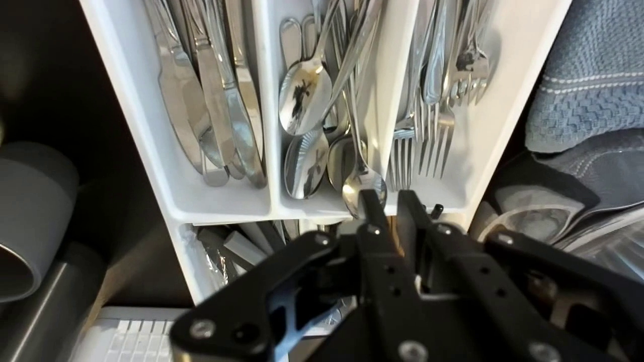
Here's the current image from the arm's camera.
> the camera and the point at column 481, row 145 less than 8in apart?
No.
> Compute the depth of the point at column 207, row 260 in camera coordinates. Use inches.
Maybe 15.2in.
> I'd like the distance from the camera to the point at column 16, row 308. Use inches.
Close to 13.7in.
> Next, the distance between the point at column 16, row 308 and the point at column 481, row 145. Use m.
Just about 0.450m.
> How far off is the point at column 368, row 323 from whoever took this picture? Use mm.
Looks like 87mm.
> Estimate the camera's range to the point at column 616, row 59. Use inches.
The point at column 616, row 59 sits about 11.3in away.
